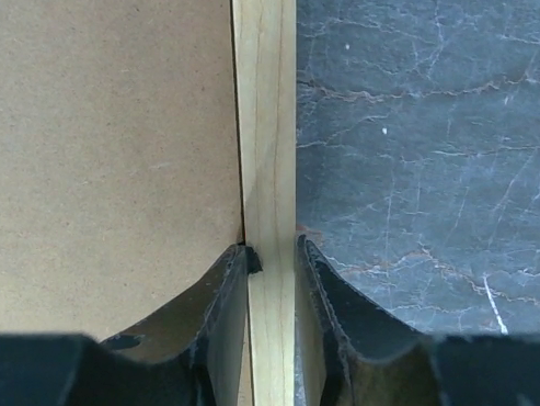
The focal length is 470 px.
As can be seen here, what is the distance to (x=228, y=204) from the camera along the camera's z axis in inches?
6.09

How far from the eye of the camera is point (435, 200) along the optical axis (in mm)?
162

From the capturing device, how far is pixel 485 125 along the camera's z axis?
0.494ft

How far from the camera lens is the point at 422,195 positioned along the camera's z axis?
0.528 ft

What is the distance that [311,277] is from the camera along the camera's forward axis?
0.109 metres

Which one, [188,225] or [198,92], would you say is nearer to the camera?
[198,92]

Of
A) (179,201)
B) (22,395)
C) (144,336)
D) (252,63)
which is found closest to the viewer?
(22,395)

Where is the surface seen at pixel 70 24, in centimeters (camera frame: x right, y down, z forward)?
(-5.2, -4.7, 12.4)

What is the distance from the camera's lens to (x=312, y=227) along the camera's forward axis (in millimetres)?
163

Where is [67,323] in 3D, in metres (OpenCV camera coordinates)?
(-0.071, 0.042, 0.167)

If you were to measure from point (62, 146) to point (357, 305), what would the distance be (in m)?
0.098

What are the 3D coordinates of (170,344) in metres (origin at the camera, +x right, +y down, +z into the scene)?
(-0.015, 0.021, 0.071)

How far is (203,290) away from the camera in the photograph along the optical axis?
0.329 feet

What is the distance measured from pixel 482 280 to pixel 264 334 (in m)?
0.087

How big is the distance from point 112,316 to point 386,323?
0.386ft

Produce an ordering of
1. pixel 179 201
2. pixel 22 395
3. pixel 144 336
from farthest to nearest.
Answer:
pixel 179 201 → pixel 144 336 → pixel 22 395

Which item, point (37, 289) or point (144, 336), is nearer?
point (144, 336)

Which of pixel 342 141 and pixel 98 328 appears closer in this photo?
pixel 342 141

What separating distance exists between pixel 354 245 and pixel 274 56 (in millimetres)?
73

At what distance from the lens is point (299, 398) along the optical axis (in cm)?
19.9

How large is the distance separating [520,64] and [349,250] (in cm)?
8.1

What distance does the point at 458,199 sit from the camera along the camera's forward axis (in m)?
0.163

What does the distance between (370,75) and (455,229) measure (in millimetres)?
67
